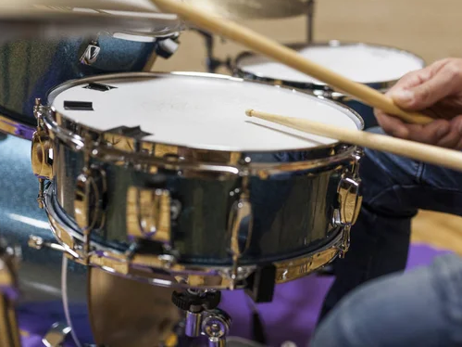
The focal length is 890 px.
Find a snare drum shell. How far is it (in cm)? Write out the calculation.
Location: (212, 204)
Edge pixels: (56, 196), (337, 229)
Apparent size = sqrt((337 - 56)^2 + (229 - 196)^2) = 283 px
True size ≈ 33.1 cm
Depth = focal length * true size / apparent size = 890 * 33.1 / 283 = 104.1 cm
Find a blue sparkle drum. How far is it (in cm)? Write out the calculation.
Location: (193, 179)
Edge pixels: (32, 157), (360, 201)
Apparent size = sqrt((360 - 32)^2 + (201 - 157)^2) = 331 px
True size ≈ 39.0 cm
Depth = focal length * true size / apparent size = 890 * 39.0 / 331 = 104.9 cm
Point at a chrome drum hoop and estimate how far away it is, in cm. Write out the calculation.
Location: (168, 153)
Edge pixels: (41, 120), (349, 159)
Apparent size = sqrt((349 - 41)^2 + (159 - 120)^2) = 310 px
True size ≈ 35.4 cm
Depth = focal length * true size / apparent size = 890 * 35.4 / 310 = 101.6 cm
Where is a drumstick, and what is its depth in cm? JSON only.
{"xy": [398, 147], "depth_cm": 101.0}
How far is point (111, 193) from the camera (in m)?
1.04
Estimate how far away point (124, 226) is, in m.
1.04
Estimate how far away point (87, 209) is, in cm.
104.1
